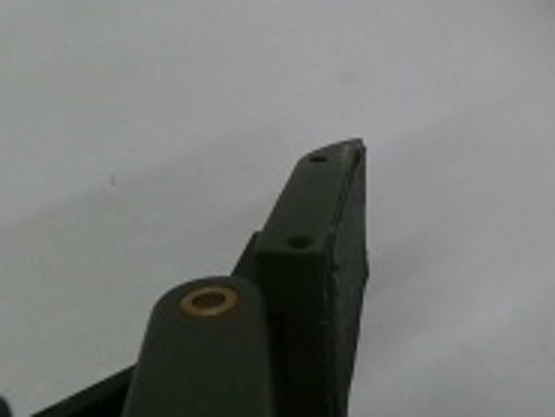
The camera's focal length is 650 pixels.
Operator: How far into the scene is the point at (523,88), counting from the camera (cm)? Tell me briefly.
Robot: It's about 15.9 centimetres away.
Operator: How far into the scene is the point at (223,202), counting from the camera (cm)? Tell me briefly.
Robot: It's about 14.7 centimetres away.
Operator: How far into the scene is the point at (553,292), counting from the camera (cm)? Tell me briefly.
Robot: It's about 14.1 centimetres away.
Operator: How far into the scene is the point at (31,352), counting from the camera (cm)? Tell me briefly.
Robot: It's about 13.6 centimetres away.
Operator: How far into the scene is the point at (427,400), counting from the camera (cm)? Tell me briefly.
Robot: It's about 13.3 centimetres away.
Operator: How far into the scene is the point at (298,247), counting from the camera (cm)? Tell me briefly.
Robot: It's about 7.8 centimetres away.
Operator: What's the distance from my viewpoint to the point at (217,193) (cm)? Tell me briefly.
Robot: Estimated at 14.8 centimetres.
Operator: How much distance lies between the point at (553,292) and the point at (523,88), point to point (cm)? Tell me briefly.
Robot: ~5.4 centimetres
